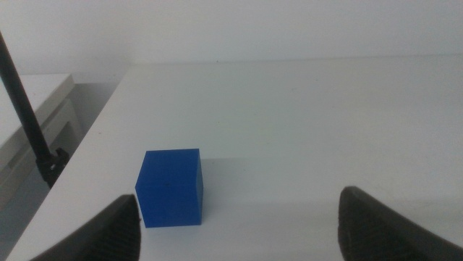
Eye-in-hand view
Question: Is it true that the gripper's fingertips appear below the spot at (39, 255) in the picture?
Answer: no

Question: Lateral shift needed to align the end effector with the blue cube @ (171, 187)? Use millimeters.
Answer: left by 53 mm

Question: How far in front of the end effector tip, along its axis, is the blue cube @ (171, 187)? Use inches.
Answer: approx. 5.3 in

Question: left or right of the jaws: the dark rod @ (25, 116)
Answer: left

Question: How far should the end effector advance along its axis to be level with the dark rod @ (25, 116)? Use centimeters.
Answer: approx. 28.6 cm

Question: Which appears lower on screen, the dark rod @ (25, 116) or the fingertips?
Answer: the fingertips

